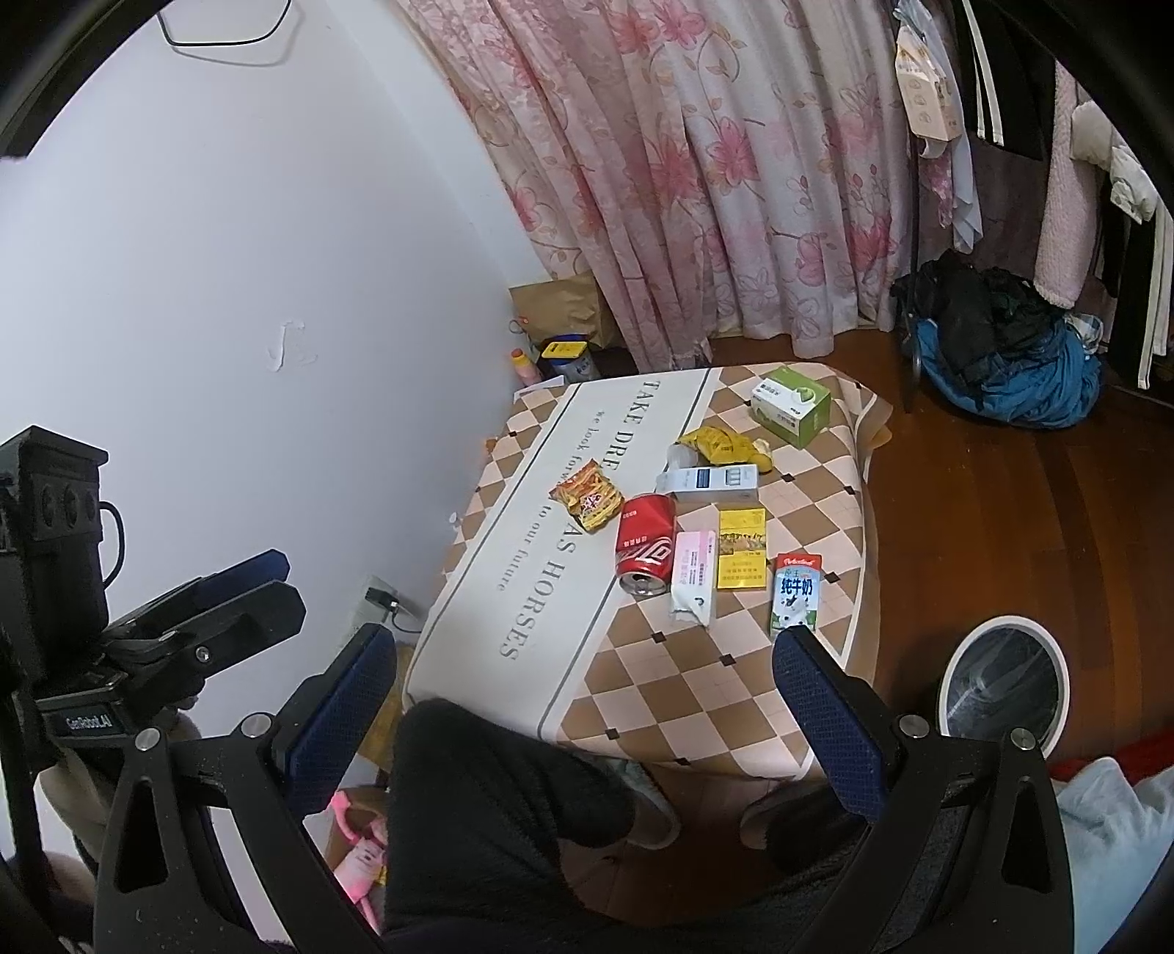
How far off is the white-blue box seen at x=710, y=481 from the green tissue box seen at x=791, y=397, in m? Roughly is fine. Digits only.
0.15
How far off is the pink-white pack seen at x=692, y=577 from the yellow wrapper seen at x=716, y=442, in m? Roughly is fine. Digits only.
0.17
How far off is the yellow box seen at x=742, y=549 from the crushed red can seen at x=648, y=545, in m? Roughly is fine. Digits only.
0.11
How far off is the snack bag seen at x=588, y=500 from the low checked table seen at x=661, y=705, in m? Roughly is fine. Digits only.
0.29
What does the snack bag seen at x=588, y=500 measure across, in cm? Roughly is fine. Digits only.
7
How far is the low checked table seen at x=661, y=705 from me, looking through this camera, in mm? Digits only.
440
